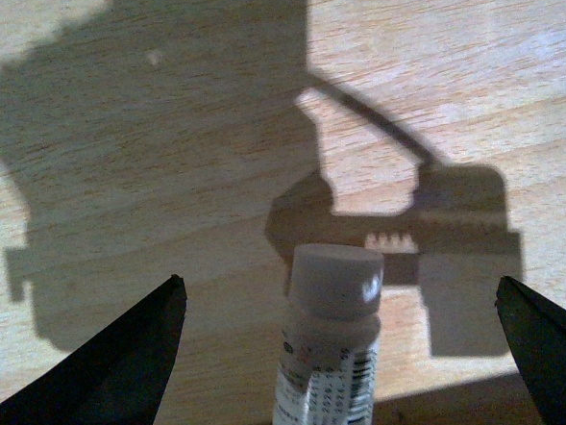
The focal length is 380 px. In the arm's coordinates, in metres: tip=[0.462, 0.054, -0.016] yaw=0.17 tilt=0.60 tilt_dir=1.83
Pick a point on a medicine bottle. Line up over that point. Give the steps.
Medicine bottle: pixel (331, 351)
Spot straight below the gripper: (337, 291)
Error right in the picture ≈ -0.002 m
Error up in the picture ≈ -0.015 m
Picture right, in the arm's axes = (cos(yaw), sin(yaw)) = (cos(0.17), sin(0.17)) = (0.986, 0.169)
Picture up, in the arm's axes = (-sin(yaw), cos(yaw)) = (-0.169, 0.986)
Move = error right × picture right + error up × picture up = -0.002 × (0.986, 0.169) + (-0.015) × (-0.169, 0.986) = (0.001, -0.015) m
New position = tip + move = (0.462, 0.054) + (0.001, -0.015) = (0.463, 0.039) m
Distance to move = √(0.001² + (-0.015)²) = 0.015 m
Lined up to begin with (within 0.02 m)? 0.015 < 0.02, so yes
